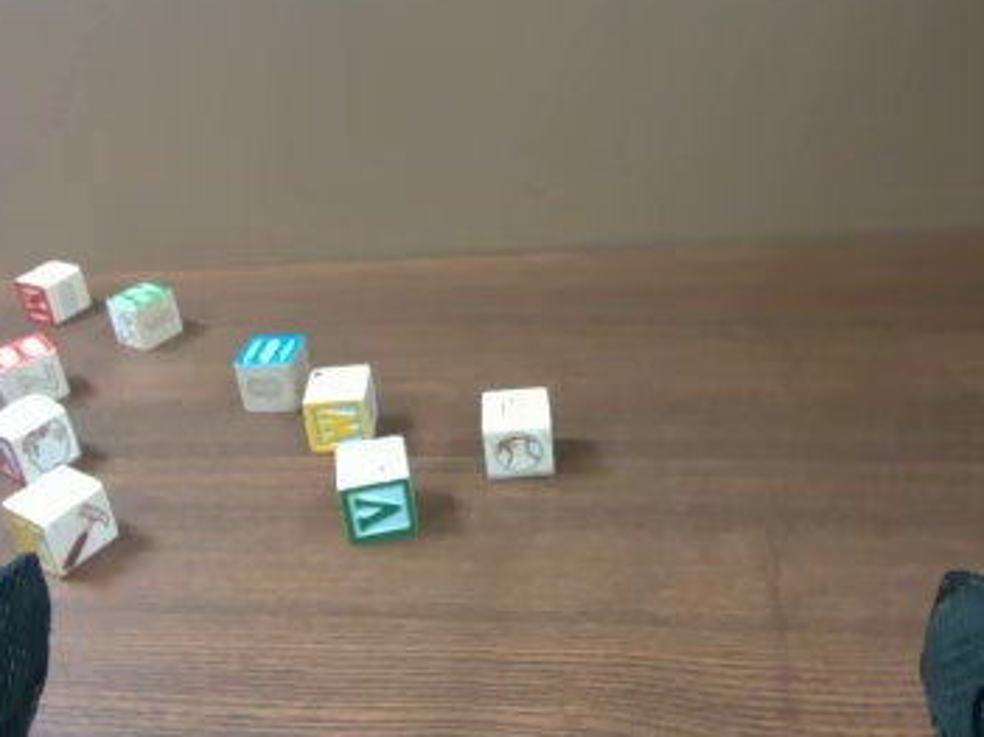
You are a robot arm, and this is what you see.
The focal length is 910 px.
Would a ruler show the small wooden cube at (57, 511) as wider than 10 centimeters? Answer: no
